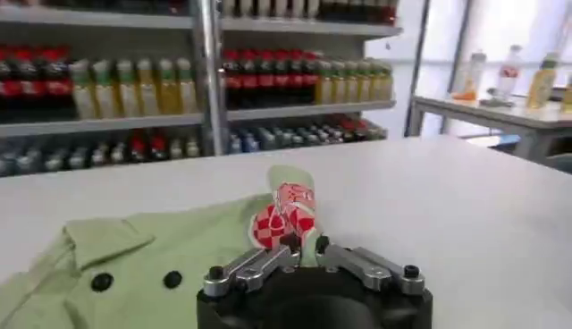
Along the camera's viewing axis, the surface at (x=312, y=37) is 159.5 cm out.
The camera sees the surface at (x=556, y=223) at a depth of 37.5 cm.
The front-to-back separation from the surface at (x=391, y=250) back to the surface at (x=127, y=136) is 98.5 cm.
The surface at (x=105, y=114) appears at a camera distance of 109.2 cm.
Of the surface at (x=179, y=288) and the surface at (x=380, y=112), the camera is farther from the surface at (x=380, y=112).
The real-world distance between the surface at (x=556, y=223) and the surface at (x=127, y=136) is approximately 141.8 cm.
